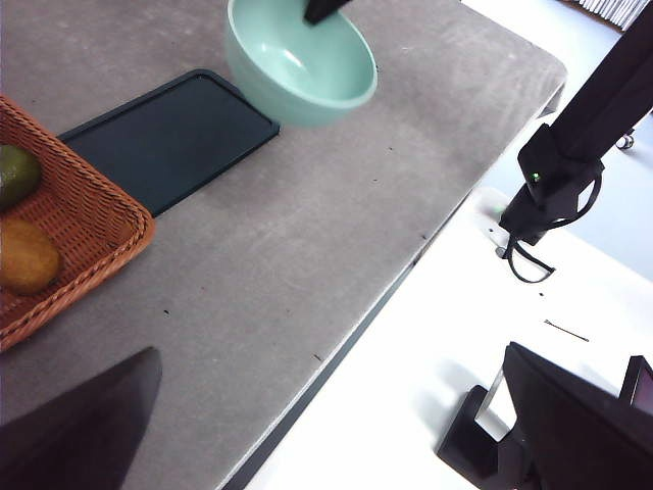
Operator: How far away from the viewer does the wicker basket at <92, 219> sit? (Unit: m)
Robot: Around 0.478 m.
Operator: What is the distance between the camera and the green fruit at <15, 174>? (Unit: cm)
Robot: Around 45.5 cm.
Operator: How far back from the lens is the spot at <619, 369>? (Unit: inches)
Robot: Around 20.8 in.
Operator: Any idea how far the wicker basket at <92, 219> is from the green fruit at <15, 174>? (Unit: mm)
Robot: Around 80 mm.
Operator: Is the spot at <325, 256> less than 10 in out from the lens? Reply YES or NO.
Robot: NO.
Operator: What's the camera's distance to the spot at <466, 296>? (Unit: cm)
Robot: Around 54.8 cm.
